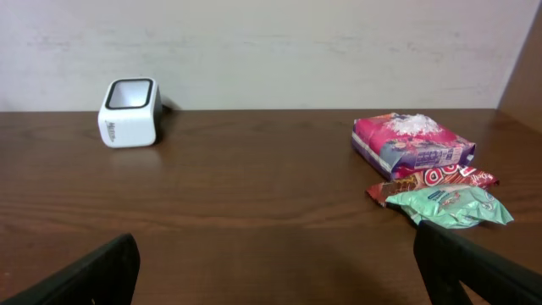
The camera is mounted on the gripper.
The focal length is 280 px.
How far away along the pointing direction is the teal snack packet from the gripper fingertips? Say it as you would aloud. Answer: Eighteen centimetres
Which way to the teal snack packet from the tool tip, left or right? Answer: Right
